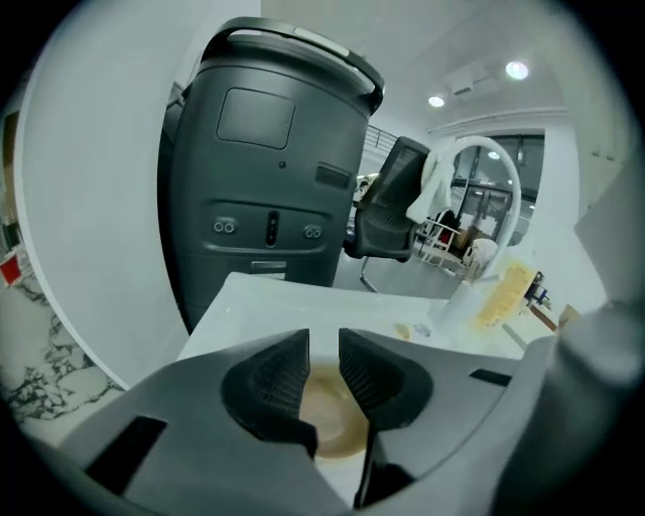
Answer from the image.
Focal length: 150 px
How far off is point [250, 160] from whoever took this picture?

Roughly 280 mm.

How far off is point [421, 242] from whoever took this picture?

Roughly 3182 mm.

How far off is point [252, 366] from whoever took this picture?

Roughly 52 mm.

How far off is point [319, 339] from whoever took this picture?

Roughly 204 mm.

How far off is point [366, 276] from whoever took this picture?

Roughly 1619 mm.

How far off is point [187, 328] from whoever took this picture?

Roughly 376 mm.

